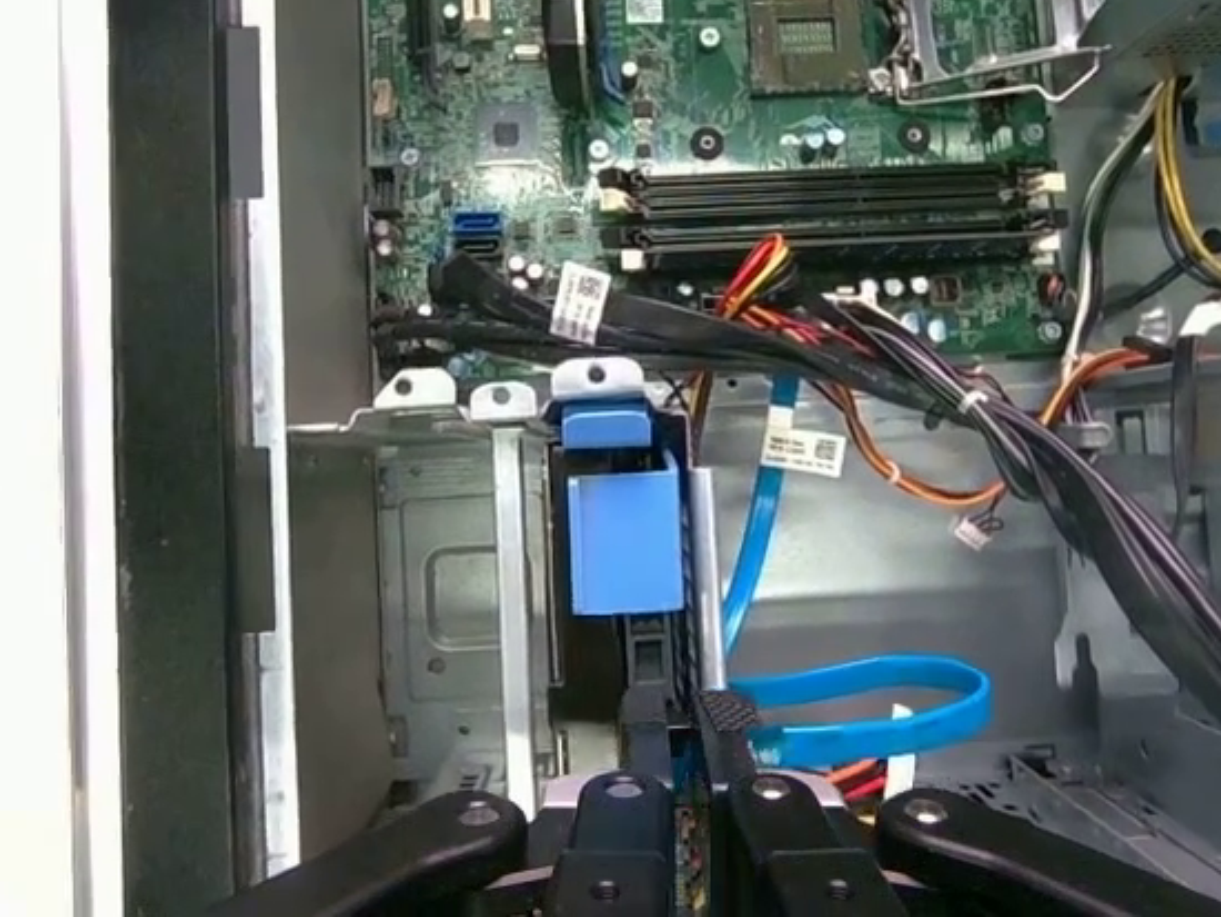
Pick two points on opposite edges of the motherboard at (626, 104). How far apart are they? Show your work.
Actual size: about 24.1 cm
Edges: (369, 104), (1044, 104)
Apparent size = 1044 - 369 = 675 px
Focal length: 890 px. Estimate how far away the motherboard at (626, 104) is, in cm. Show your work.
Depth = focal length * actual size / apparent size = 890 * 24.1 / 675 = 31.8 cm
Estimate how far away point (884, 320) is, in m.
0.264
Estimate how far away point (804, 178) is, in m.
0.306
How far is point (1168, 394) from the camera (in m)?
0.251
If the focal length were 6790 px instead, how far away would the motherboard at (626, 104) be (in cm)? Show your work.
Depth = focal length * actual size / apparent size = 6790 * 24.1 / 675 = 242.4 cm
